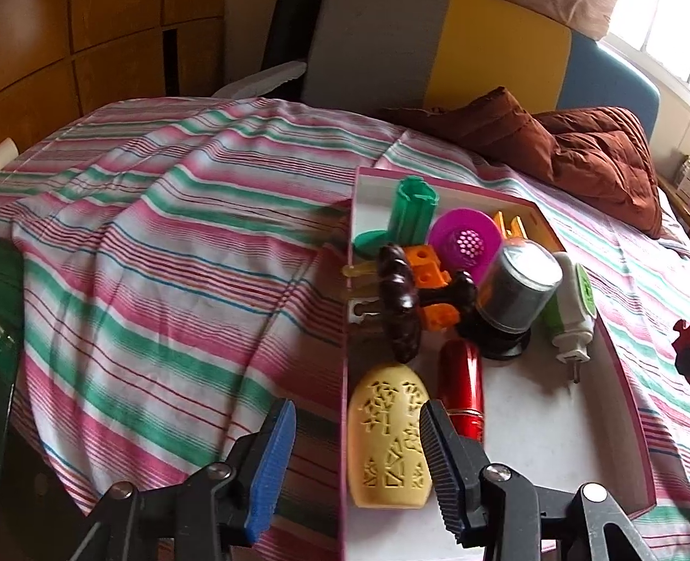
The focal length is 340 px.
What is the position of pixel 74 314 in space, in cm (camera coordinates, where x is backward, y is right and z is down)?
(-18.9, -20.0, 1.8)

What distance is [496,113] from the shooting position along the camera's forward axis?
15.37 inches

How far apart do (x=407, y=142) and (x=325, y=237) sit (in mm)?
245

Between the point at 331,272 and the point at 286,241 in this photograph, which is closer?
the point at 331,272

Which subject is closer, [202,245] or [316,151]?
[202,245]

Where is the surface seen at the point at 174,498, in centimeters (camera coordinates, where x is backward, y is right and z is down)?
(-6.4, -4.4, 5.3)

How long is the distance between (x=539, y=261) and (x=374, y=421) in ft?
0.424

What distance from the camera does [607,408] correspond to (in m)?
0.169

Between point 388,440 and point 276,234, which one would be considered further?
point 276,234

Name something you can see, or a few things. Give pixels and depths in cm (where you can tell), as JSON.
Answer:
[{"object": "red tube", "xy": [461, 385], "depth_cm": 16.0}, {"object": "grey cup", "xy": [518, 291], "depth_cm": 17.0}, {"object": "white-green plug", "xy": [573, 313], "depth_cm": 18.5}, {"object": "brown quilt", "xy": [579, 148]}]

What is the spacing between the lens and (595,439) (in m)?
0.159

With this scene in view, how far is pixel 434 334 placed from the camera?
20.8 cm

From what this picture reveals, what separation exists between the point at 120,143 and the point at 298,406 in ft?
1.636

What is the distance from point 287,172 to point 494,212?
0.217 meters

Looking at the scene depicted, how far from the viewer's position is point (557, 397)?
18.2cm

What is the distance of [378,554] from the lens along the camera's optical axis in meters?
0.116

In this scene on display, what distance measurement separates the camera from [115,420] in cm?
14.6

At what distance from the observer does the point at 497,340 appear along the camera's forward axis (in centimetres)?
19.4
